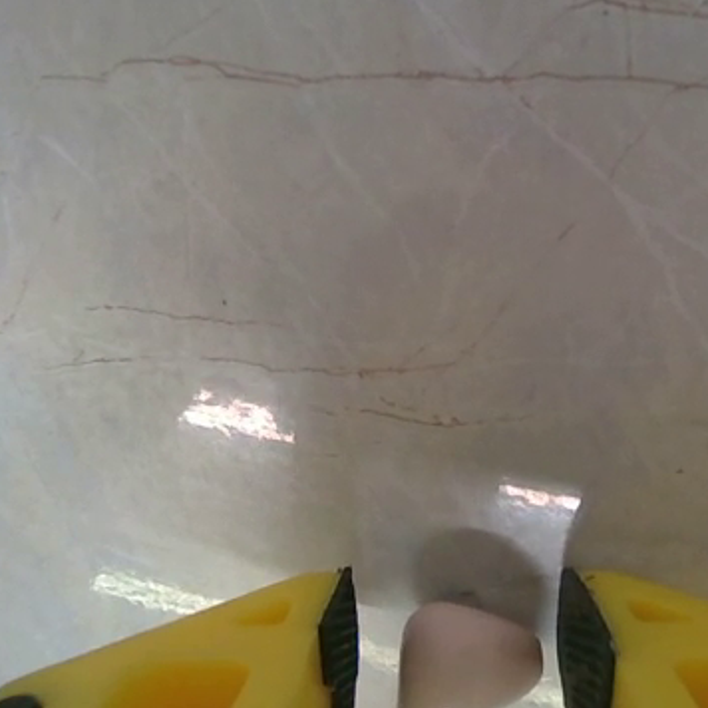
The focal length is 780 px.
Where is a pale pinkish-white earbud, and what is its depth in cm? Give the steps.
Position in the image: (466, 663)
Edge pixels: (400, 682), (527, 691)
Size in the image = sqrt((527 - 400)^2 + (691 - 682)^2) = 127 px
Physical size: about 1.4 cm
Distance from the camera = focal length * physical size / size in the image = 780 * 1.4 / 127 = 8.6 cm
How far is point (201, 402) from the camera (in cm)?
9.1
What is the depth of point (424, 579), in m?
0.10
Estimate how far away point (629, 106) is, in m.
0.07
